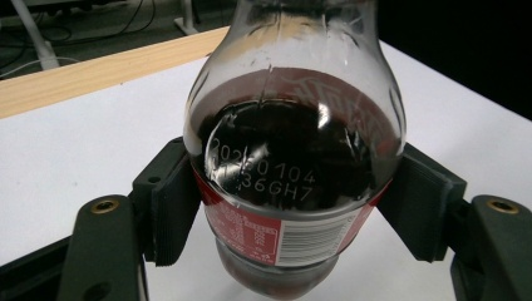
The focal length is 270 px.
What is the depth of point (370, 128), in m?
0.071
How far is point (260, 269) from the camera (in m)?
0.095
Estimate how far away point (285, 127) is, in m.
0.068
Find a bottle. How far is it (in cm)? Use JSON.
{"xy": [294, 134], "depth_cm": 6.8}
